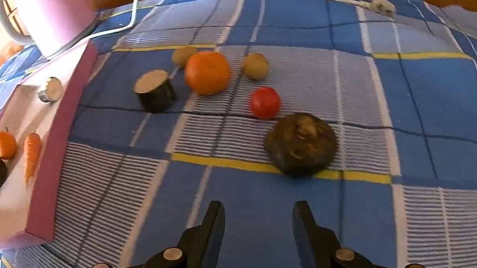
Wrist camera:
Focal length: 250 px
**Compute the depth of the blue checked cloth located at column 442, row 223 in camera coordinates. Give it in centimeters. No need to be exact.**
13

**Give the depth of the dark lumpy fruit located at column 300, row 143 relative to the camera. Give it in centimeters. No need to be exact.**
15

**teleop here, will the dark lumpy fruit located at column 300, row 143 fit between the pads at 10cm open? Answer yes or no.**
yes

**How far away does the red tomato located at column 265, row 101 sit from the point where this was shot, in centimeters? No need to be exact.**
18

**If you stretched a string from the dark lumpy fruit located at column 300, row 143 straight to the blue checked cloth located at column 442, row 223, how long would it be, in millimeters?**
116

